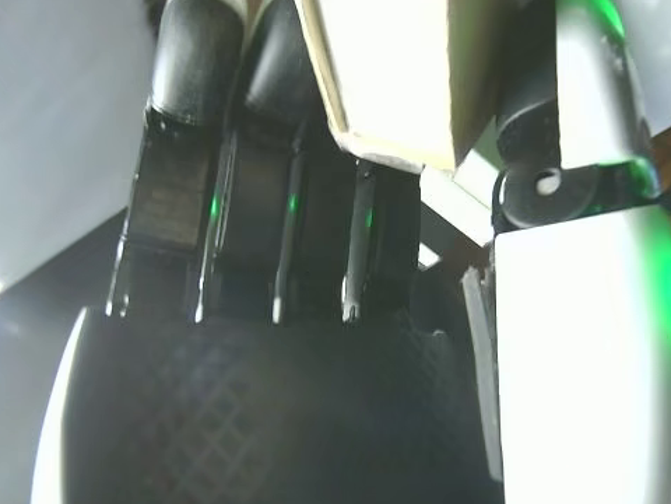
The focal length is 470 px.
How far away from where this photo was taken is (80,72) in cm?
41.6

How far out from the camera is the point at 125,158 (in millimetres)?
545

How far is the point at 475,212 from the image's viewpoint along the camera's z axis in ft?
1.224

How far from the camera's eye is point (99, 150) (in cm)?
50.0

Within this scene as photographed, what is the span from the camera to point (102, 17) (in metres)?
0.401

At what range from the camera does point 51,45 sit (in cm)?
37.3

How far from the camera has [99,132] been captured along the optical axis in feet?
1.585
